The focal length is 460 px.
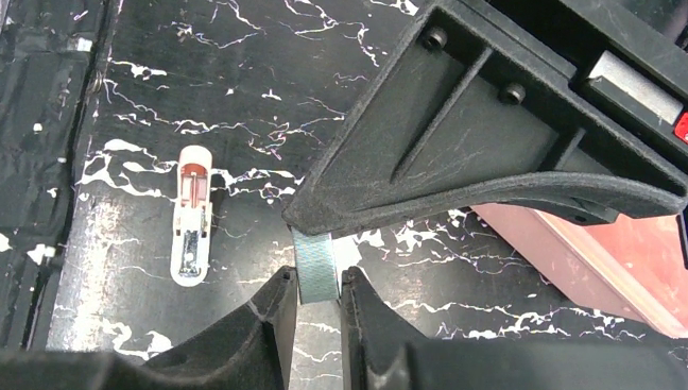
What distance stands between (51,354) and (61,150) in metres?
0.378

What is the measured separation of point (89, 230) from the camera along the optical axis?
0.347 meters

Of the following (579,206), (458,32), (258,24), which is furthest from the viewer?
(258,24)

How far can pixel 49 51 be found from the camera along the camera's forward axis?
14.17 inches

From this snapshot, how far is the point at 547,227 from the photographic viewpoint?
0.339 metres

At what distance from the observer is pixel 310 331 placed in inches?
15.06

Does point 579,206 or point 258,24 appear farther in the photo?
point 258,24

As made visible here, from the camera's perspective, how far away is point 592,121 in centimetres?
13.6

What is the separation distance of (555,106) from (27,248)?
0.365 m

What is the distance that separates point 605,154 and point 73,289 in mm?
354

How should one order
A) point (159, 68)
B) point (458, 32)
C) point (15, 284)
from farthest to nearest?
point (159, 68)
point (15, 284)
point (458, 32)

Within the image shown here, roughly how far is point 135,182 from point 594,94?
12.96 inches

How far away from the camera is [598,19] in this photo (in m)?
0.129

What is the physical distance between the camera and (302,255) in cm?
14.8

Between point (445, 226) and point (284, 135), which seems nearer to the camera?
point (284, 135)

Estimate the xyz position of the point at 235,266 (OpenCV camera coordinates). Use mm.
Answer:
(-89, 58, 373)

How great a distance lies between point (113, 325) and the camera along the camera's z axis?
0.342 m

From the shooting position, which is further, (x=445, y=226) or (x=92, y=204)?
(x=445, y=226)

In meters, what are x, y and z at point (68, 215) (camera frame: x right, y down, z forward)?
(-0.211, 0.016, 0.348)

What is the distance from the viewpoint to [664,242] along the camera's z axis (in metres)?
0.286

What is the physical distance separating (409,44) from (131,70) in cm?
30.6

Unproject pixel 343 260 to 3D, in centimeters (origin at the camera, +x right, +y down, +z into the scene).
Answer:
(0.0, 5.5, 38.2)

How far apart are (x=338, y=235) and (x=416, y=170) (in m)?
0.033
